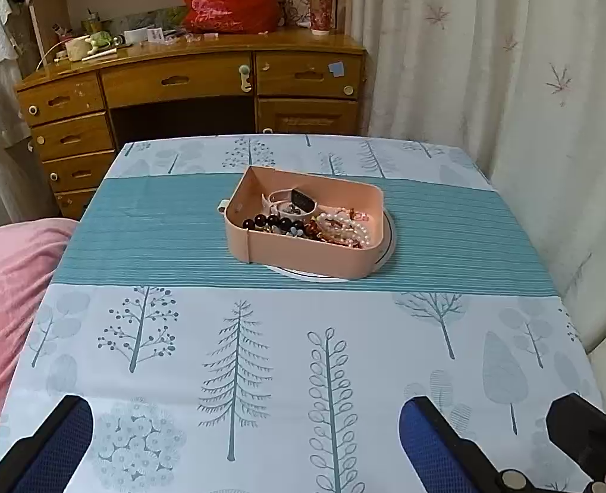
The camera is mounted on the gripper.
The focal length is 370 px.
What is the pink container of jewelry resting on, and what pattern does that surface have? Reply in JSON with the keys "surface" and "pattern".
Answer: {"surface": "covered table", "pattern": "trees and leaves"}
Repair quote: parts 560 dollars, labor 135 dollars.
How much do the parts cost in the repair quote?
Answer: The parts cost 560 dollars.
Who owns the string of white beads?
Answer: Can't tell from the photo.
the depth at the watch at <298, 200>? Round it.
Answer: 0.48 m.
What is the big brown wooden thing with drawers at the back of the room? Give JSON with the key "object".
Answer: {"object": "desk"}
How far does the camera sit from the pink tray at <307, 256>? Round it.
Answer: 0.39 m.
In this picture, how far from the camera is the spot at <452, 250>? Round it.
Answer: 0.45 m.
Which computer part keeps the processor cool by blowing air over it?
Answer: The cooling fan
